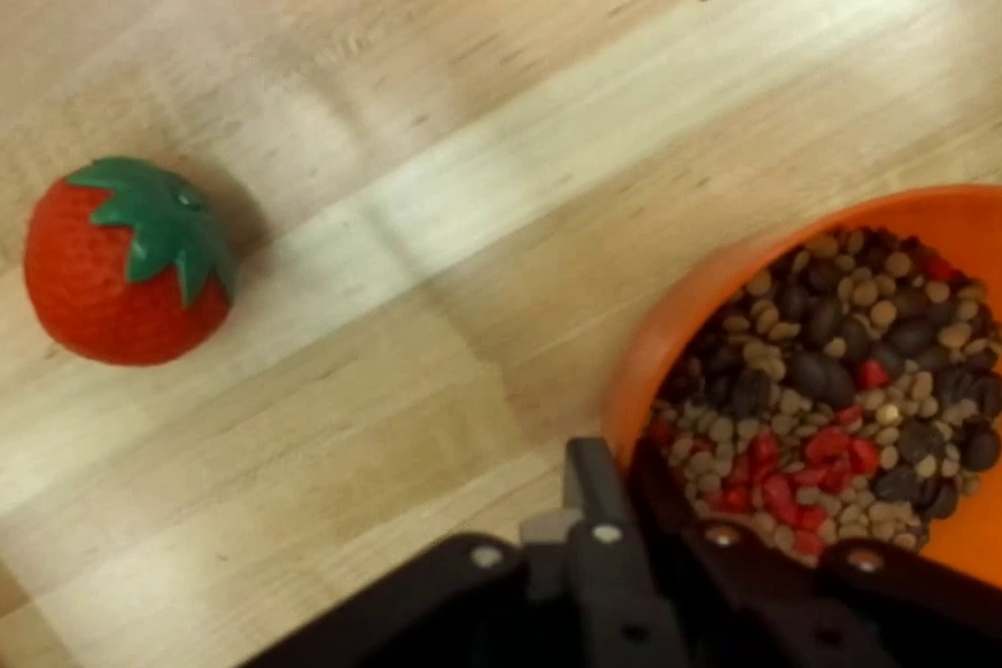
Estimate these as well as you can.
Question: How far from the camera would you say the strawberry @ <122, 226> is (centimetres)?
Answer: 16.9 cm.

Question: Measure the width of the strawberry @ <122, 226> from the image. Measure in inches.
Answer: 1.7 in.

